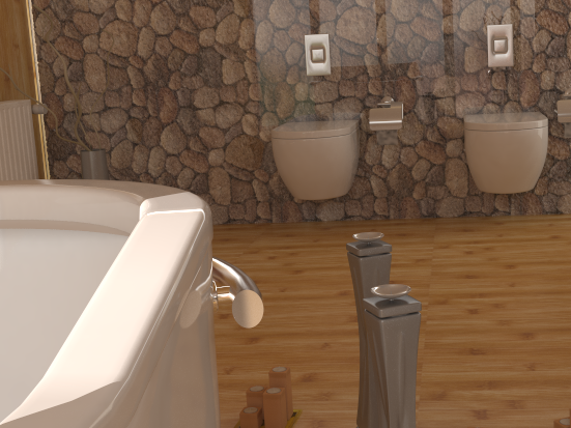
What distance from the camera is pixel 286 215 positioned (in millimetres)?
4652

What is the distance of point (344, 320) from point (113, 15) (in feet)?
7.72

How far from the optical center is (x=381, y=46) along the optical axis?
441cm

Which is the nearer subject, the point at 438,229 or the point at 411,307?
the point at 411,307

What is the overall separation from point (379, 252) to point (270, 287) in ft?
5.07

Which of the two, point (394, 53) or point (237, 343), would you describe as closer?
point (237, 343)

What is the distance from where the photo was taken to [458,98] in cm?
439

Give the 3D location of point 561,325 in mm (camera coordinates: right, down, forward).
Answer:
(842, 343, 2764)

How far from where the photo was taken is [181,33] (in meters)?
4.57

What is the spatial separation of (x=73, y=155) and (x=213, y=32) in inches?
38.5

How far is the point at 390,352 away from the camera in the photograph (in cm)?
152

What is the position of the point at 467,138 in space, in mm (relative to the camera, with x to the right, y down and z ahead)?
(809, -335, 4023)

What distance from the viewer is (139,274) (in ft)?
3.35

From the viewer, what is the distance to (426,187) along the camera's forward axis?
14.8 feet

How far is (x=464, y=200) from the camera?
4475 millimetres

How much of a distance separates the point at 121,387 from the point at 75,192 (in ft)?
2.13

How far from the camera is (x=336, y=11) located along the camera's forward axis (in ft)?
14.5

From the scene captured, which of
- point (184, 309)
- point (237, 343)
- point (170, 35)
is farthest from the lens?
point (170, 35)

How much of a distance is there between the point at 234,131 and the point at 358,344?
210cm

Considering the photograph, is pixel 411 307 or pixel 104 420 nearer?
pixel 104 420

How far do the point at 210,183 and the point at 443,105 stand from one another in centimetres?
123

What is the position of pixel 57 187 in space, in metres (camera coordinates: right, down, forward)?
(-0.36, -0.04, 1.47)

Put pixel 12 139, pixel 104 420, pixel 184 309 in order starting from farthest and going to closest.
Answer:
pixel 12 139 → pixel 184 309 → pixel 104 420
